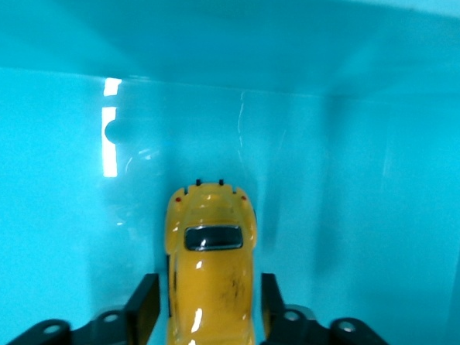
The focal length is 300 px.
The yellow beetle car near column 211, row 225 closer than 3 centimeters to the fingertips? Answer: no
